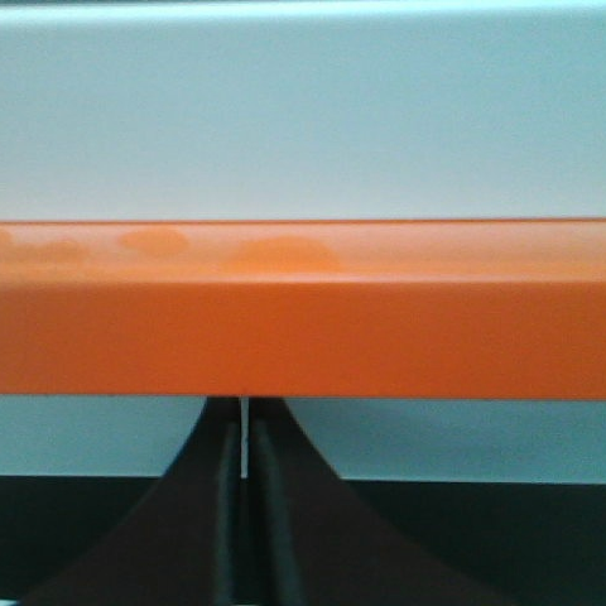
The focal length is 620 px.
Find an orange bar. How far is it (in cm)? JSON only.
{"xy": [321, 308], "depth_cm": 8.1}
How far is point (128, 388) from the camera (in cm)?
9.3
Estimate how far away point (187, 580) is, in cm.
6.2
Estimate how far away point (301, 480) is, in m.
0.084
